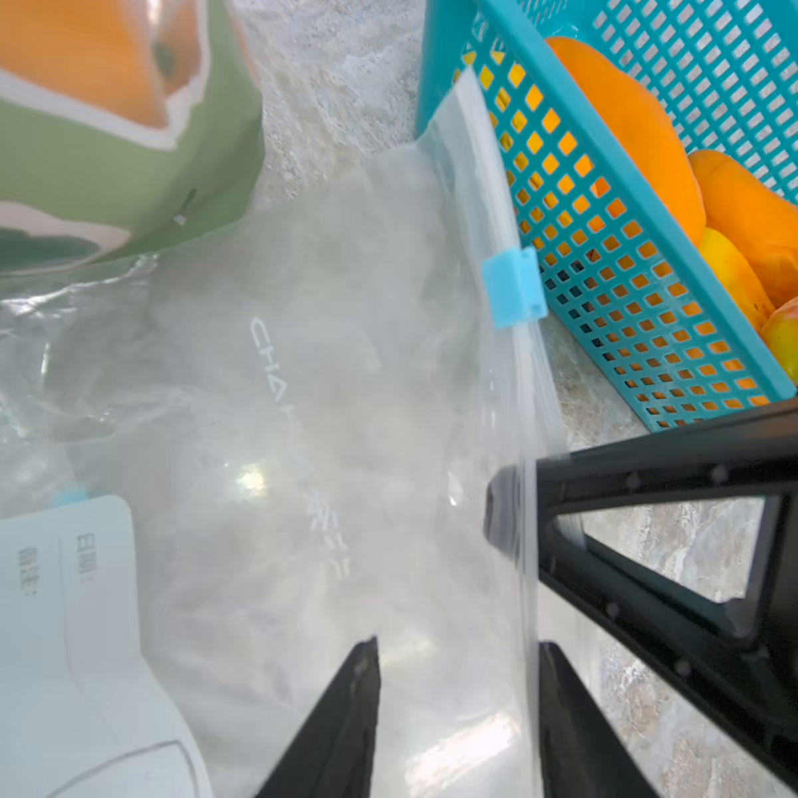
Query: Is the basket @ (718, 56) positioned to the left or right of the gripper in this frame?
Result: right
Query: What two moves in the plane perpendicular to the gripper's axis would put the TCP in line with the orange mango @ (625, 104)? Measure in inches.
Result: right 3.8 inches, up 4.6 inches
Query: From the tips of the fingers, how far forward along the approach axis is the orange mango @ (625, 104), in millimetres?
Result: roughly 240 millimetres
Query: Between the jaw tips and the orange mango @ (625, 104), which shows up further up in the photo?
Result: the orange mango @ (625, 104)
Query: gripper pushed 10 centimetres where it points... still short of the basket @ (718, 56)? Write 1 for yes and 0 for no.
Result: 1
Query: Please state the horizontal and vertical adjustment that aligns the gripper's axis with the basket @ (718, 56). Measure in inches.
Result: right 7.3 inches, up 6.0 inches
